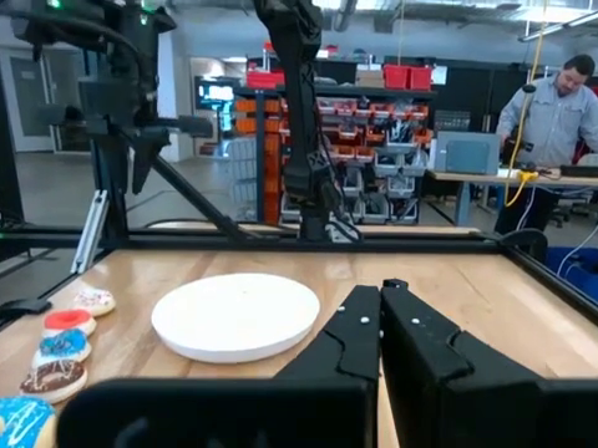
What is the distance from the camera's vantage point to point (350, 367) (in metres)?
0.060

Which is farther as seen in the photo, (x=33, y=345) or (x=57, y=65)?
(x=57, y=65)

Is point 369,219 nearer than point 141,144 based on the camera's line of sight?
No

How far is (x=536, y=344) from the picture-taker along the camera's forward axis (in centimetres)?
44.2

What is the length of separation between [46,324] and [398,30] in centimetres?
512.2

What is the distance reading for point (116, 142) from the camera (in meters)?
0.471

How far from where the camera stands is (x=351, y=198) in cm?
216.5

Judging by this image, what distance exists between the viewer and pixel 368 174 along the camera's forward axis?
2284mm

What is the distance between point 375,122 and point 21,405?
2188 mm

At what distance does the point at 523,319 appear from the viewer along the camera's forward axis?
49.7 centimetres

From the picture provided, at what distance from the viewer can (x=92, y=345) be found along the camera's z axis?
1.490 feet

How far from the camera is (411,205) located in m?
2.333

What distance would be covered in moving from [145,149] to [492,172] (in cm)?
211.9

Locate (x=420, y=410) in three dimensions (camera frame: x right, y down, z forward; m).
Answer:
(0.021, 0.032, 0.067)

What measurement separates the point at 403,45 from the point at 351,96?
2981 mm

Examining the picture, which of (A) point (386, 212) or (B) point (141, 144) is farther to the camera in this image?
(A) point (386, 212)

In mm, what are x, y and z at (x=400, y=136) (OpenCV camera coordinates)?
(586, -504, 2264)

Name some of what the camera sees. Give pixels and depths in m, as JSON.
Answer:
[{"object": "person", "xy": [562, 112], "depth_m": 2.335}]
